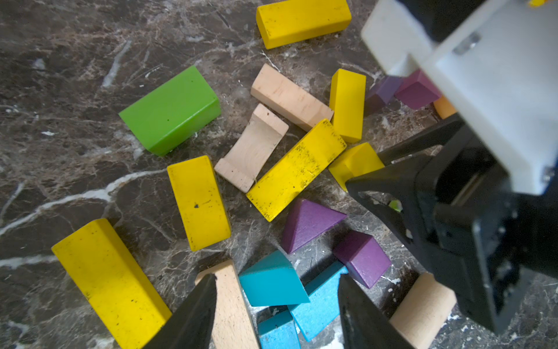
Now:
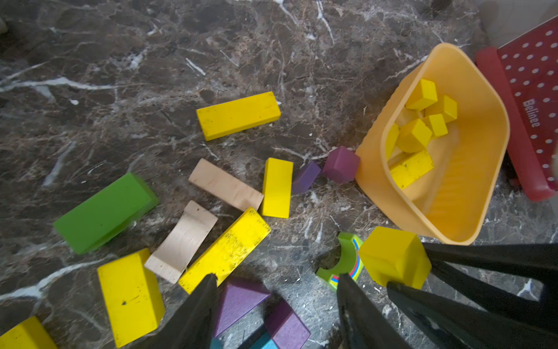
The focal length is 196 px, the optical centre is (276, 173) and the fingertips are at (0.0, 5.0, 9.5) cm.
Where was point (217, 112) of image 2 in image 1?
[281, 10]
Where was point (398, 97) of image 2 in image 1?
out of view
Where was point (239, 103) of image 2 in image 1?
[305, 2]
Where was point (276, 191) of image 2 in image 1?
[347, 107]
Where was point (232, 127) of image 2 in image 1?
[297, 30]
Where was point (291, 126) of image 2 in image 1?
[360, 39]
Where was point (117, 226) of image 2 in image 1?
[184, 125]
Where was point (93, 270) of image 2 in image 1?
[158, 178]
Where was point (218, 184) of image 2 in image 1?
[284, 94]
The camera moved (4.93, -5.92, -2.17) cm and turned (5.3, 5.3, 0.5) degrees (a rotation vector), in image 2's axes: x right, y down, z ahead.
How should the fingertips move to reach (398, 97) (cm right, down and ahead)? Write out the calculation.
Same point in image 1: out of view, so can't triangulate
Estimated depth ≈ 24.5 cm
Right of the camera ≈ 15.4 cm
Down from the camera ≈ -8.9 cm
Offset = (right, down, depth) - fingertips = (15.4, -8.9, 24.5) - (0.0, 5.0, 9.5) = (15.4, -13.9, 15.0) cm
Would closing now pinch that exact spot? no
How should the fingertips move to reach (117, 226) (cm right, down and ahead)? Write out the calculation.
Same point in image 1: (184, 125)
Lens distortion: small
With the camera's turn undone = (184, 125) rotated by (-5.3, -5.3, -0.5) degrees = (162, 143)
Disparity in y = 143 - 226 = -83 px
Pixels from centre = 143 - 173 = -30 px
Depth = (focal length * move down - pixels from centre * move ahead) / disparity = (196 * (-5.92) - (-30) * (-2.17)) / (-83) = (-1160.32 - 65.1) / (-83) = -1225.42 / (-83) = 14.8 cm
Right of the camera ≈ -12.1 cm
Down from the camera ≈ 3.7 cm
Offset = (right, down, depth) - fingertips = (-12.1, 3.7, 14.8) - (0.0, 5.0, 9.5) = (-12.1, -1.3, 5.3) cm
Would closing now pinch that exact spot? no
